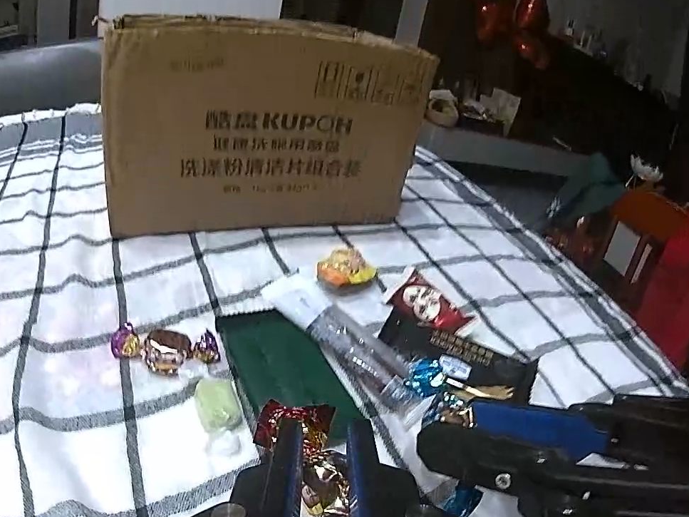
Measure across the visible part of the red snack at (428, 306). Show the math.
Actual size ≈ 4.9 cm
Endpoints: (398, 284), (459, 329)
Size in the image = √((459 - 398)² + (329 - 284)²) = 76 px
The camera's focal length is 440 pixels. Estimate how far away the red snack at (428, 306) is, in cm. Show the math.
Depth = focal length · actual size / size in the image = 440 · 4.9 / 76 = 28.4 cm
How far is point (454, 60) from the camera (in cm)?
224.9
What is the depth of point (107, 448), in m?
0.173
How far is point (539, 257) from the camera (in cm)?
38.3
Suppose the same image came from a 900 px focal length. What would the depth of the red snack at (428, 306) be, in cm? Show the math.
Depth = focal length · actual size / size in the image = 900 · 4.9 / 76 = 58.0 cm
